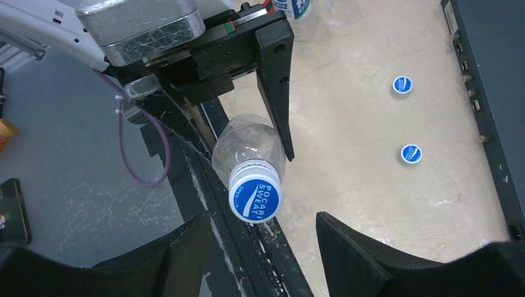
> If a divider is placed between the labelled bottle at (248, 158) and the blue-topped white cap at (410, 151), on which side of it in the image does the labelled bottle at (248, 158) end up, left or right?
left
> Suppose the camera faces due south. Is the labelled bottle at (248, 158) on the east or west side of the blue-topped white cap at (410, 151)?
east
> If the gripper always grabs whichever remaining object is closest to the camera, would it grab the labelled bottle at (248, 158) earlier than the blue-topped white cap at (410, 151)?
yes
